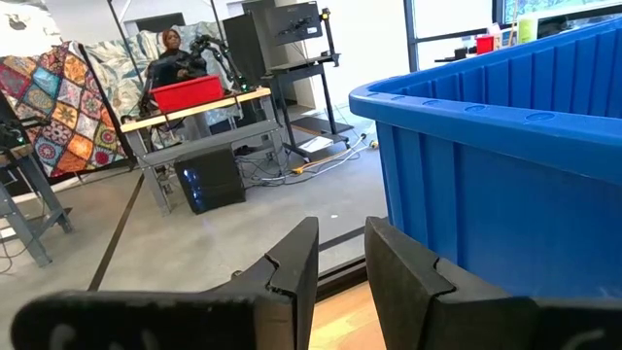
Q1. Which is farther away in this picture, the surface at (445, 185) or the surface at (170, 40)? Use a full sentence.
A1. Looking at the surface at (445, 185) and the surface at (170, 40), the one further back is the surface at (170, 40).

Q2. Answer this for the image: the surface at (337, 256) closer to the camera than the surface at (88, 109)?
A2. yes

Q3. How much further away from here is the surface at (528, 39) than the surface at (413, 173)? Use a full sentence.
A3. Subtracting the depth of the surface at (413, 173) from that of the surface at (528, 39) gives 194 centimetres.

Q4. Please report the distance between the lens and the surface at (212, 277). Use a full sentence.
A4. The camera sees the surface at (212, 277) at a depth of 186 centimetres.

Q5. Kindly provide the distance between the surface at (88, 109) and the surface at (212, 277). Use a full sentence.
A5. The distance separating the surface at (88, 109) and the surface at (212, 277) is roughly 439 centimetres.

